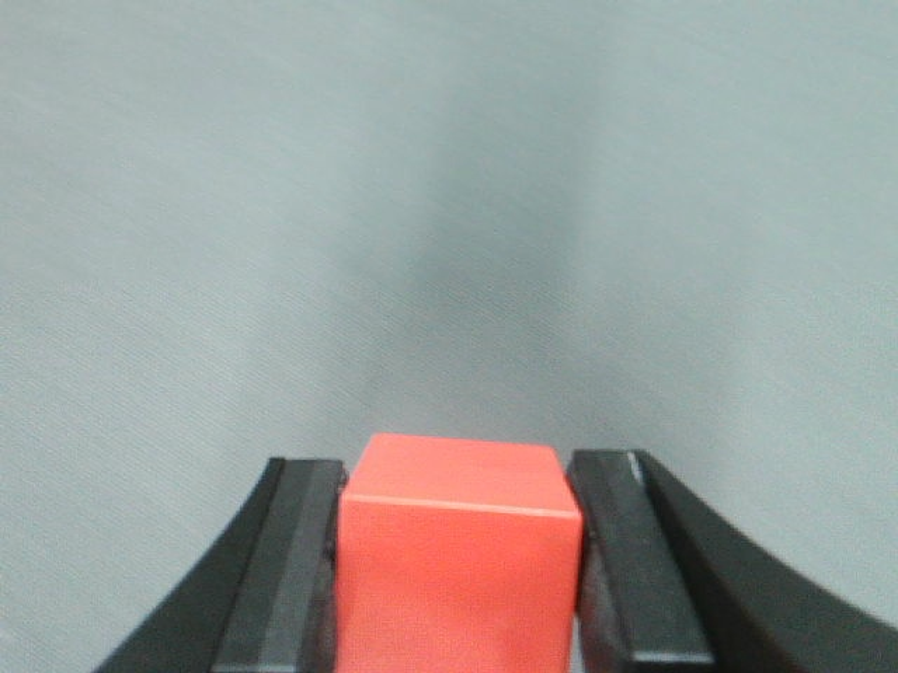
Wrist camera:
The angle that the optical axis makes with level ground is 80 deg.
